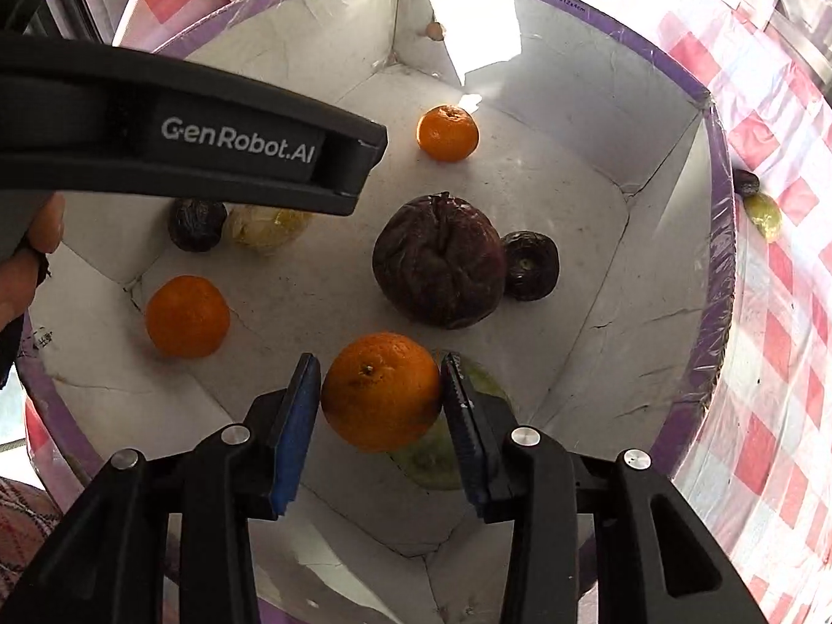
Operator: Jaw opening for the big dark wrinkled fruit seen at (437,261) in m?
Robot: My estimate is 0.063 m.
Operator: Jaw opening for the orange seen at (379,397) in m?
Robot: My estimate is 0.032 m.
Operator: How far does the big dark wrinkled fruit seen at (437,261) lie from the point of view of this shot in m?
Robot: Roughly 0.162 m from the viewpoint.
